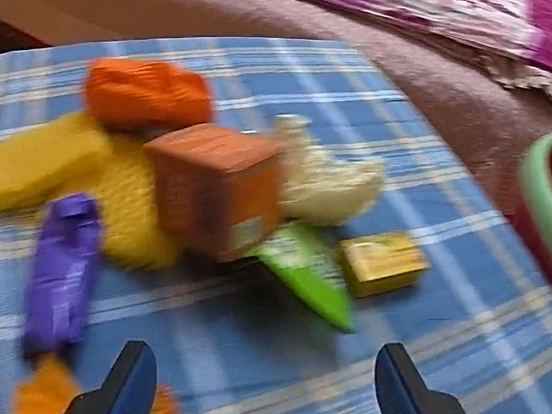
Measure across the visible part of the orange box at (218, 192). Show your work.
Physical size: about 5.6 cm
Edge pixels: (155, 192), (279, 192)
Apparent size = 279 - 155 = 124 px
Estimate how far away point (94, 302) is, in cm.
20.6
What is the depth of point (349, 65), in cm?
41.4
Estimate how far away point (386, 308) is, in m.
0.231
